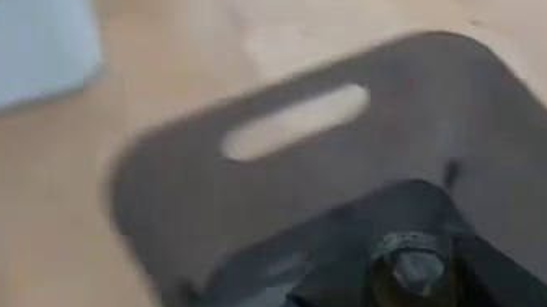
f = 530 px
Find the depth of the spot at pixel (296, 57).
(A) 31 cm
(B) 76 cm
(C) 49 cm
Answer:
(A) 31 cm
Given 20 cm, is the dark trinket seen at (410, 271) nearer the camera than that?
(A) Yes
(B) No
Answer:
(A) Yes
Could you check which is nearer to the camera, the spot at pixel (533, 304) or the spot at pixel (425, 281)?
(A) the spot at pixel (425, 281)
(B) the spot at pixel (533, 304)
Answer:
(B) the spot at pixel (533, 304)
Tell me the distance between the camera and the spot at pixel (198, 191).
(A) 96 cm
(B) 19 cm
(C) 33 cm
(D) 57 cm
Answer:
(B) 19 cm
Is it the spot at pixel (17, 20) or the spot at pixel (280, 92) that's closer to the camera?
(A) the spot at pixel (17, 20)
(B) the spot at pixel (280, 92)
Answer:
(B) the spot at pixel (280, 92)
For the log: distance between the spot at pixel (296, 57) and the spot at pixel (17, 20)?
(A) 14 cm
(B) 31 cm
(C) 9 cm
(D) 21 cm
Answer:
(A) 14 cm
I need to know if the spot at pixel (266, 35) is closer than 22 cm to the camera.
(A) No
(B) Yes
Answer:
(A) No
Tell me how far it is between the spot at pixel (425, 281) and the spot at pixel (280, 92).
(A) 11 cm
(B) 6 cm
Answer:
(A) 11 cm
